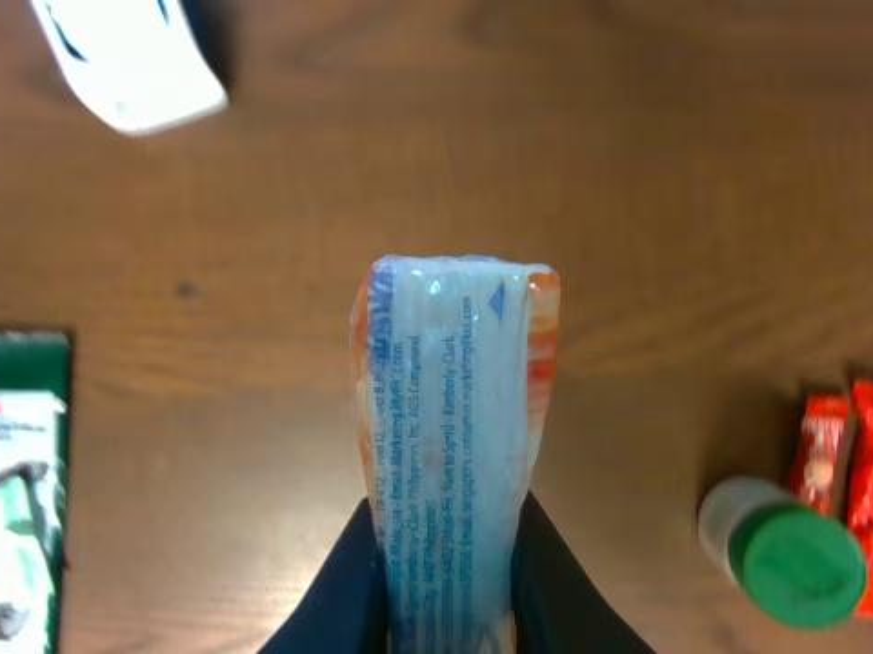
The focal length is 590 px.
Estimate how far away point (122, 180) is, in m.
0.443
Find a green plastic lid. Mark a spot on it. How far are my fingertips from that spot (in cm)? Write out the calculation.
Where the fingertips would meet: pixel (433, 540), depth ~ 9.5 cm
Green plastic lid: pixel (797, 556), depth ~ 32.8 cm
Forward = object depth - fingertip depth = 32.8 - 9.5 = 23.3 cm
Right of the fingertips ~ 20.4 cm
Down from the fingertips ~ 9.6 cm
Total distance = sqrt(forward**2 + right**2 + down**2) = sqrt(23.3**2 + 20.4**2 + 9.6**2) = 32.4 cm
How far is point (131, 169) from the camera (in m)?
0.443
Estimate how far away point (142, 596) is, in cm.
43.6
